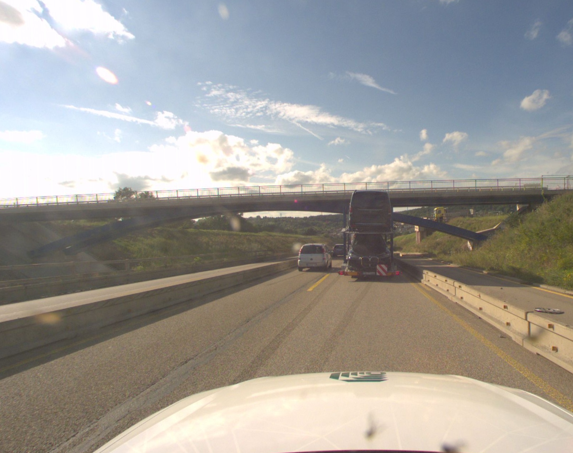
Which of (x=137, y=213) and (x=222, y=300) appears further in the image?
(x=137, y=213)

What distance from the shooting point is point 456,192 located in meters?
36.0

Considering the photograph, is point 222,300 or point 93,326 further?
point 222,300

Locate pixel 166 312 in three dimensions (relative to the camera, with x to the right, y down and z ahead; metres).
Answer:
(-2.62, 1.94, 8.49)

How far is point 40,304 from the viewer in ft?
39.2

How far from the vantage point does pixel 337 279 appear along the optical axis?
1475 centimetres

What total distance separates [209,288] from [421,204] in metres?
35.8

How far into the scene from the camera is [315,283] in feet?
44.3

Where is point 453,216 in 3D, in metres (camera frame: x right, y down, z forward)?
(34.86, -2.17, 66.62)

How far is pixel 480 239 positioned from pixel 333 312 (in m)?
37.6

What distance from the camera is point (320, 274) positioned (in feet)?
57.6

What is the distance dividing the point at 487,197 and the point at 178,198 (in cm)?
3656

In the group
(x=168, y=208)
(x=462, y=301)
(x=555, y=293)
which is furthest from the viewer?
(x=168, y=208)

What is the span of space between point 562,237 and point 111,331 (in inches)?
771

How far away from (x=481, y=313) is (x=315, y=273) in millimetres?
12270

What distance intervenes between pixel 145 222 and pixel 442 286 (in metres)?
44.0

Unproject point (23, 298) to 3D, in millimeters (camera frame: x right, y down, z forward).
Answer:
(-8995, 2548, 14120)

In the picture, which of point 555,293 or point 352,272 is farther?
point 352,272

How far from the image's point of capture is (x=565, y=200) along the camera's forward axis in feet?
70.8

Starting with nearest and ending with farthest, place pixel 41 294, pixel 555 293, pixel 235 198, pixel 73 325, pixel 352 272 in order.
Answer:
pixel 73 325 < pixel 555 293 < pixel 352 272 < pixel 41 294 < pixel 235 198

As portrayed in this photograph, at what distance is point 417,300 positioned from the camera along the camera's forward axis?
28.2 ft

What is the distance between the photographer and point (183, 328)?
269 inches

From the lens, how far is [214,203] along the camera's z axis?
1680 inches
